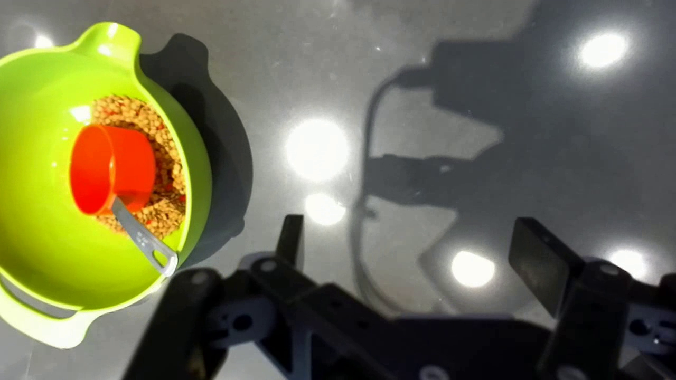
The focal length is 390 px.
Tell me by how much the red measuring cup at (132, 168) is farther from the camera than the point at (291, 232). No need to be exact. 15 cm
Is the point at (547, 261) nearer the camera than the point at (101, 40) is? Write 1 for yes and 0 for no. 1
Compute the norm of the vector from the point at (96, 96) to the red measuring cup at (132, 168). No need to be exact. 8 cm
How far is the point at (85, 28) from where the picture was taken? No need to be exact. 33 cm
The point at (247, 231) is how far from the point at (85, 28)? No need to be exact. 22 cm
